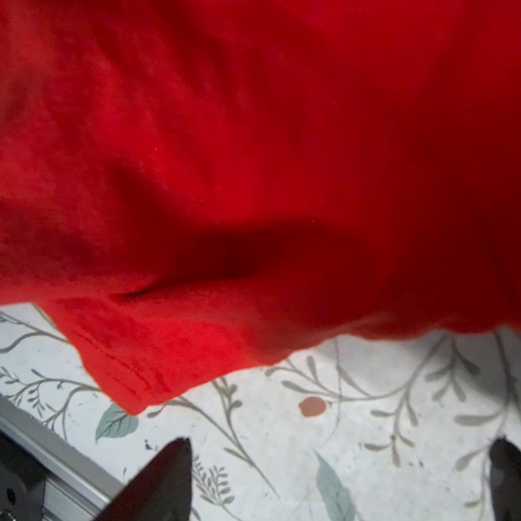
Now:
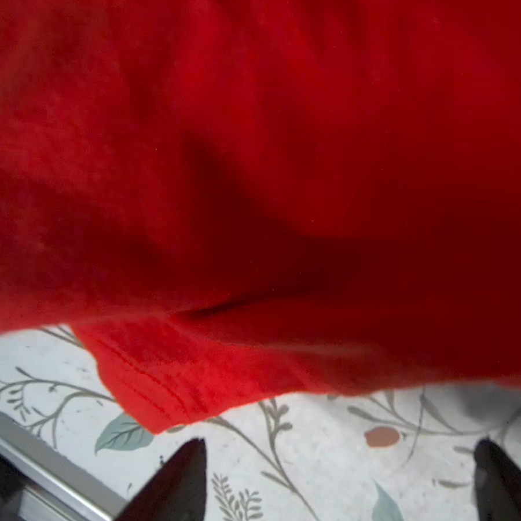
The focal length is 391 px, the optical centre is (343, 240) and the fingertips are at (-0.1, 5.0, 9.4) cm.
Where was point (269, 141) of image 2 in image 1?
[175, 156]
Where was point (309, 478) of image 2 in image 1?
[261, 451]
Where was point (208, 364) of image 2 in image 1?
[165, 350]
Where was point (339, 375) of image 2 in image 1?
[252, 343]
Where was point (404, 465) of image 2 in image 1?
[334, 431]
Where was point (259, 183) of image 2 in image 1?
[171, 189]
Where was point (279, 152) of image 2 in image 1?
[184, 164]
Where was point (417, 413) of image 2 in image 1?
[336, 381]
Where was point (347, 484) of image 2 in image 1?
[292, 454]
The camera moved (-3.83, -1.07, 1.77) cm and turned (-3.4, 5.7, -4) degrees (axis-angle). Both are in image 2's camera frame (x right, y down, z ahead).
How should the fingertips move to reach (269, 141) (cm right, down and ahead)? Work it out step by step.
Match in image 1: (175, 156)
Lens distortion: small
Without the rotation = (175, 156) rotated by (3.4, -5.7, 4) degrees = (131, 113)
Shift in x = 131 - 269 = -138 px
Pixels from centre = 131 - 343 = -212 px
Depth = (focal length * move right - pixels from centre * move ahead) / shift = (391 * (-3.83) - (-212) * 1.77) / (-138) = (-1497.53 - (-375.24)) / (-138) = -1122.29 / (-138) = 8.1 cm
Right of the camera ~ -1.5 cm
Down from the camera ~ -1.9 cm
Offset = (right, down, depth) - fingertips = (-1.5, -1.9, 8.1) - (-0.1, 5.0, 9.4) = (-1.4, -6.9, -1.3) cm
Between the fingers? no
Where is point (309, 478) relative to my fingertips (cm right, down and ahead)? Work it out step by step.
Match in image 1: (261, 451)
Lens distortion: small
Without the rotation = (261, 451) rotated by (3.4, -5.7, 4) degrees = (209, 420)
Shift in x = 209 - 309 = -100 px
Pixels from centre = 209 - 343 = -134 px
Depth = (focal length * move right - pixels from centre * move ahead) / shift = (391 * (-3.83) - (-134) * 1.77) / (-100) = (-1497.53 - (-237.18)) / (-100) = -1260.35 / (-100) = 12.6 cm
Right of the camera ~ -1.1 cm
Down from the camera ~ 7.2 cm
Offset = (right, down, depth) - fingertips = (-1.1, 7.2, 12.6) - (-0.1, 5.0, 9.4) = (-1.0, 2.2, 3.2) cm
Between the fingers? no
